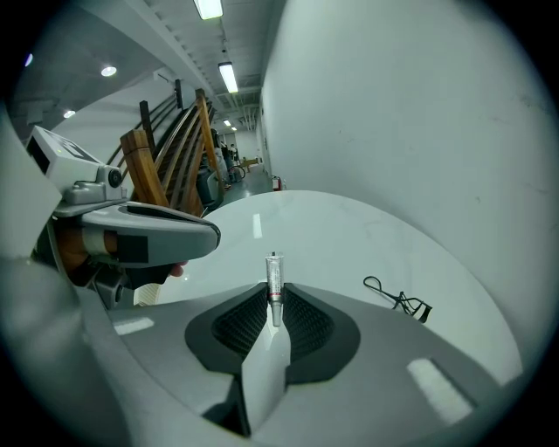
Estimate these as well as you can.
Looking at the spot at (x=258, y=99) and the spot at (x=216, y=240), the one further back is the spot at (x=258, y=99).
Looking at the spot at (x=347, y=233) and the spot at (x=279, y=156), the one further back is the spot at (x=279, y=156).
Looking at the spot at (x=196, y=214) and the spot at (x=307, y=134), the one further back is the spot at (x=196, y=214).
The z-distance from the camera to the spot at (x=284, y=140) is 1.34 m.
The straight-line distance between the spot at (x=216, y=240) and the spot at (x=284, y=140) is 1.53 m.
